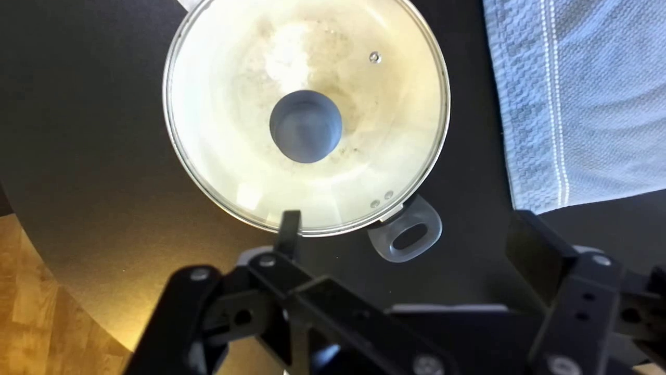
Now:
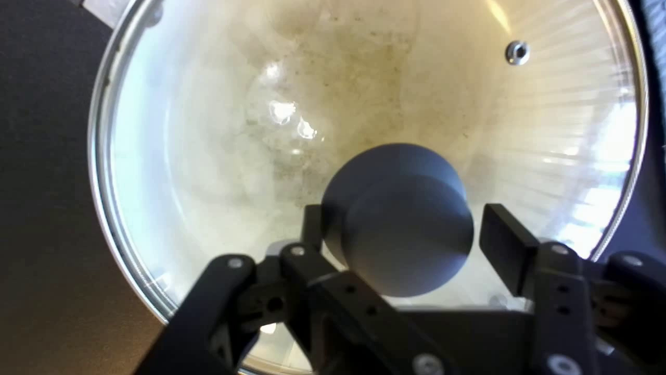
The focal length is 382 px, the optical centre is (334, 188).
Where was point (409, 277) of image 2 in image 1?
[307, 158]
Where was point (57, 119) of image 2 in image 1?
[143, 51]
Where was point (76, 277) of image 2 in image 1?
[135, 148]
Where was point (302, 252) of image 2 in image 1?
on the gripper
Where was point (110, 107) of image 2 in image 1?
[179, 52]
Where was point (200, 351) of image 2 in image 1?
on the gripper
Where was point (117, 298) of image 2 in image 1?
[156, 167]
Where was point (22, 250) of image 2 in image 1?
[107, 125]
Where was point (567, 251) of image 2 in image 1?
on the gripper
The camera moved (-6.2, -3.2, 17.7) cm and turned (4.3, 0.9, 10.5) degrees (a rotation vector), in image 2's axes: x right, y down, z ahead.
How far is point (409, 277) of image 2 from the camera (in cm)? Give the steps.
Same point in image 1: (307, 158)
Lens distortion: small
Without the rotation = (307, 158) rotated by (-4.3, -0.9, -10.5) degrees = (299, 193)
Shift in x = 299 - 409 = -110 px
Pixels from centre = 299 - 334 = -35 px
Depth = (focal length * move right - pixels from centre * move ahead) / shift = (382 * (-6.2) - (-35) * 17.7) / (-110) = (-2368.4 - (-619.5)) / (-110) = -1748.9 / (-110) = 15.9 cm
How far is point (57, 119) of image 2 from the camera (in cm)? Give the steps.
Same point in image 1: (143, 51)
Lens distortion: small
Without the rotation = (143, 51) rotated by (-4.3, -0.9, -10.5) degrees = (120, 118)
Shift in x = 120 - 57 = 63 px
Pixels from centre = 120 - 334 = -214 px
Depth = (focal length * move right - pixels from centre * move ahead) / shift = (382 * (-6.2) - (-214) * 17.7) / 63 = (-2368.4 - (-3787.8)) / 63 = 1419.4 / 63 = 22.5 cm
